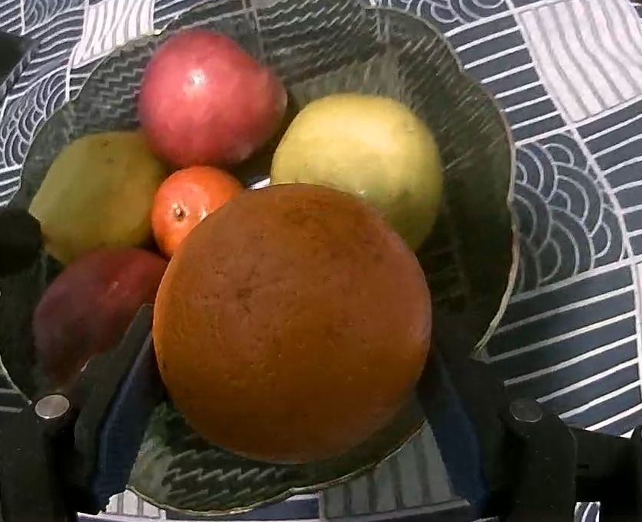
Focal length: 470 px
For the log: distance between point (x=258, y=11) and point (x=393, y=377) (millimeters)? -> About 245 mm.
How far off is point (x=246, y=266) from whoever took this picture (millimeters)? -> About 86 mm.
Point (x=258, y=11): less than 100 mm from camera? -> No.
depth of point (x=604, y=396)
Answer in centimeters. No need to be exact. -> About 16 cm.
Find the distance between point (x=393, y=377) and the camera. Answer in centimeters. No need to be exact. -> About 9 cm.
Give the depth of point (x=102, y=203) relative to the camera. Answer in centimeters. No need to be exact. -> About 19 cm.
